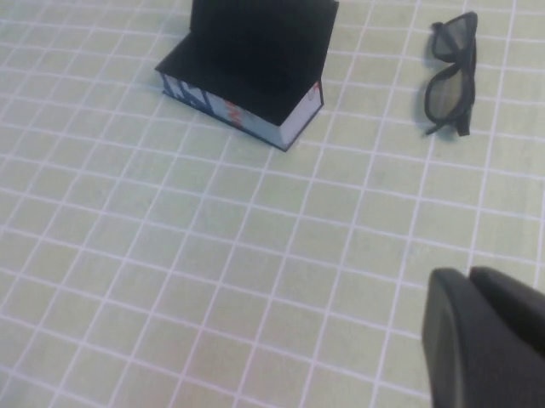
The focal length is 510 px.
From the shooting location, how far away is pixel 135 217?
0.492 metres

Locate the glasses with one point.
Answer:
(452,72)

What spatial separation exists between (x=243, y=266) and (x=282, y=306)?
0.051 m

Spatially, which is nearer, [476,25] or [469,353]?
[469,353]

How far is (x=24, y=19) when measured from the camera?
26.99 inches

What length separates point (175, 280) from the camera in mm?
451

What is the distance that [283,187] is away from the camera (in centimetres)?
48.1

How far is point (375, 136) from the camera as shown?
49.0 cm

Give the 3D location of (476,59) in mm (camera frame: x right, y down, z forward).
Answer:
(200, -152, 507)

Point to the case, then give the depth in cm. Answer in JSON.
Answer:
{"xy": [247, 72], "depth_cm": 50.5}

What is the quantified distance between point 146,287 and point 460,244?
0.879 ft

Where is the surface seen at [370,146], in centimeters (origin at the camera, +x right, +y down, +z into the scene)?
(9.4, -6.4, 48.6)

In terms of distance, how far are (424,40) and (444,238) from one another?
227mm

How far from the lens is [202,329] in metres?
0.424

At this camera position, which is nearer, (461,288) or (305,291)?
(461,288)

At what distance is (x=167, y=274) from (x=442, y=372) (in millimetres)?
388

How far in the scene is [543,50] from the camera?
1.646ft

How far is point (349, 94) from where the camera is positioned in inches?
20.50

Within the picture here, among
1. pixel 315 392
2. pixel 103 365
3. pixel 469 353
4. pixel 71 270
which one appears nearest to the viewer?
pixel 469 353
